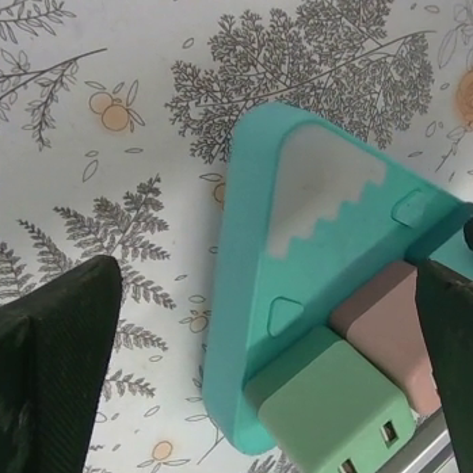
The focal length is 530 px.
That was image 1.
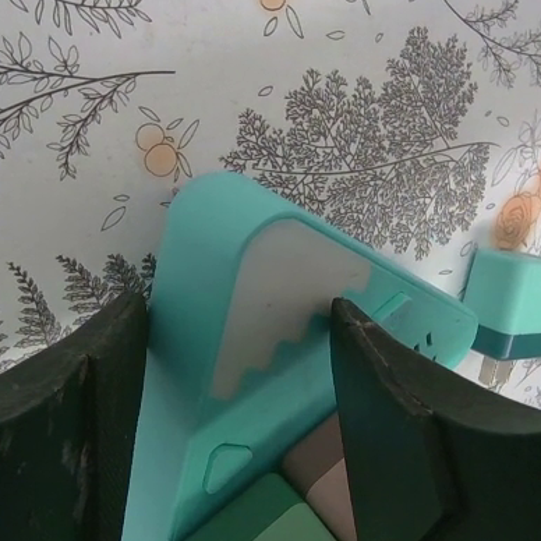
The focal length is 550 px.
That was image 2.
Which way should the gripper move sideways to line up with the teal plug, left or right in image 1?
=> right
